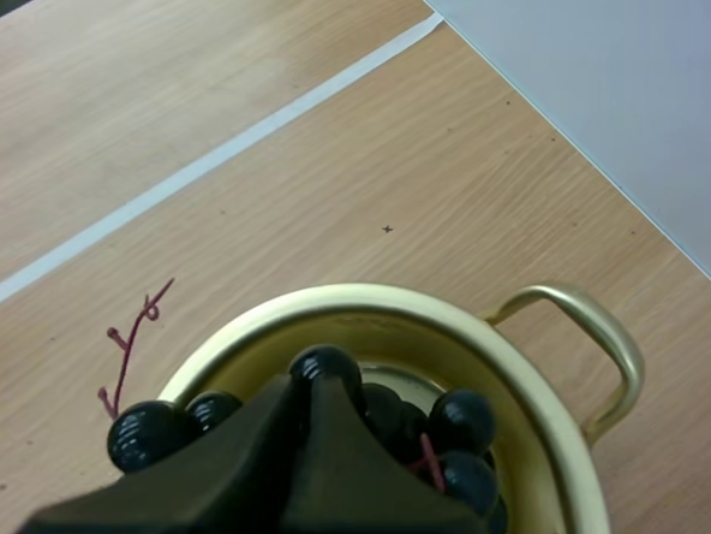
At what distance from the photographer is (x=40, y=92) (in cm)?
33.2

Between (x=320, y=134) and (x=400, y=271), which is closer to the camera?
(x=400, y=271)

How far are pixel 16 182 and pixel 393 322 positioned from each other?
282 mm

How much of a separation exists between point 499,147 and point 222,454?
249 millimetres

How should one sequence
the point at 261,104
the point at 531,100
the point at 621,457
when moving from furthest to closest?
the point at 261,104, the point at 531,100, the point at 621,457

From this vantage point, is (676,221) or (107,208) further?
(107,208)

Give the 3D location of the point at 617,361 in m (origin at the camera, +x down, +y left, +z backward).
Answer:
(0.029, -0.082, -0.143)

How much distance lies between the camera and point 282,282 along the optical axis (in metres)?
0.261

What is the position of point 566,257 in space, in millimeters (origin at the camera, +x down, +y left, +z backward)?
(-5, -112, -246)

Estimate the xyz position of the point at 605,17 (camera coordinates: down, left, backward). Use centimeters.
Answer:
(-10.8, -10.9, -19.9)

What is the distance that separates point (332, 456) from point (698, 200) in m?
0.222

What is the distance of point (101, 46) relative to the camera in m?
0.341

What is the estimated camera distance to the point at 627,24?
19.2 centimetres

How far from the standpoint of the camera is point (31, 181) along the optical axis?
12.05 inches

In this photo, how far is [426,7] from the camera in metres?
0.317

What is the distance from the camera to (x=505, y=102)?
28.4cm

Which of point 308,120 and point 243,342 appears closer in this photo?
point 243,342

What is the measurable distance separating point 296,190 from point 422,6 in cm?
16.0

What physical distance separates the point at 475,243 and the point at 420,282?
0.037 meters

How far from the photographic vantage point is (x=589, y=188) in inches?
10.15

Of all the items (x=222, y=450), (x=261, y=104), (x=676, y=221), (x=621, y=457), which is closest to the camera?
(x=222, y=450)

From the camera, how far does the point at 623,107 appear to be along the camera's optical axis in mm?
219

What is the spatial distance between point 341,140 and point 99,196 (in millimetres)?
158
